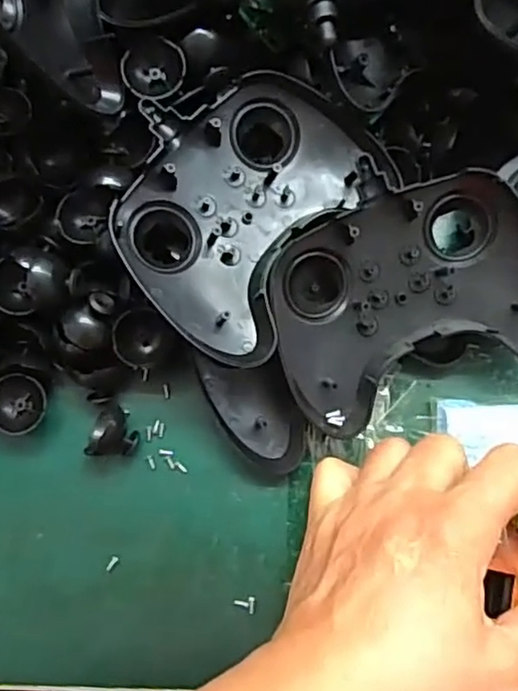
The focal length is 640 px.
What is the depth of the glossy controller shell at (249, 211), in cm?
28.1
